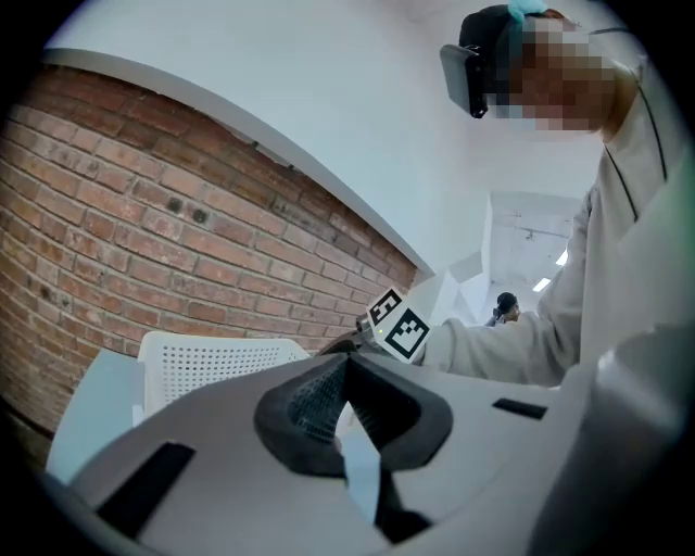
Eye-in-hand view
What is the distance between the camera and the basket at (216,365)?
~28.3 cm
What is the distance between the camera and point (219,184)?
~32.0 cm
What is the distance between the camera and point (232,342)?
~31.0 cm
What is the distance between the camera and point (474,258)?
~83.2 cm
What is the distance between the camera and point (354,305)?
~72.5 cm
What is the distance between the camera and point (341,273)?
~63.6 cm
